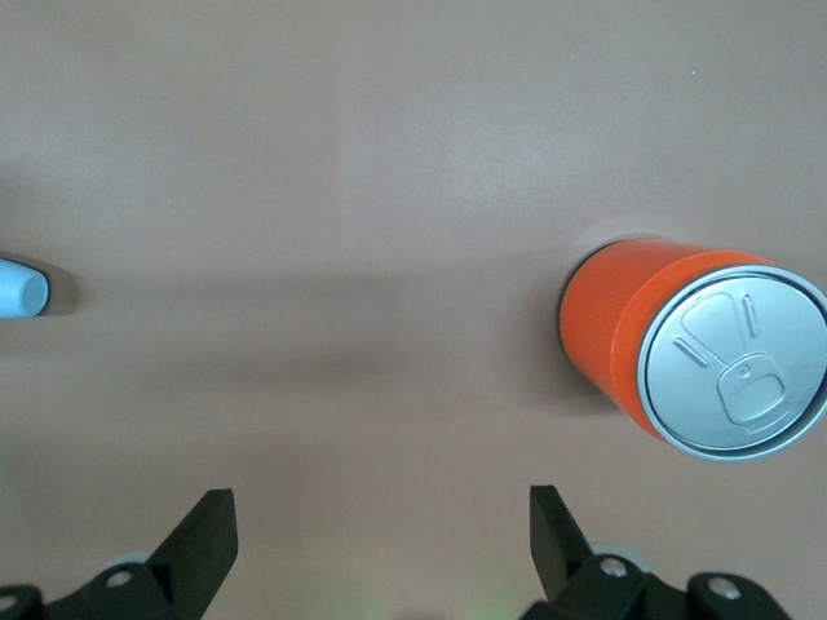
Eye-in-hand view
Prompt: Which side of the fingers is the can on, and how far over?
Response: To line the gripper up with the can, it needs to move 9.3 inches to the right.

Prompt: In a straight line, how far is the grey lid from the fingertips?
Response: The distance from the fingertips to the grey lid is 13.6 inches.

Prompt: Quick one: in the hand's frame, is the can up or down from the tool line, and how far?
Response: The vertical component of the can's offset from the gripper axis, in the wrist image, is 0.5 inches up.

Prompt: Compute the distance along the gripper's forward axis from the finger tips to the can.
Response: Ignoring sideways offset, the can is ahead of the fingertips along the approach axis by 8.9 inches.

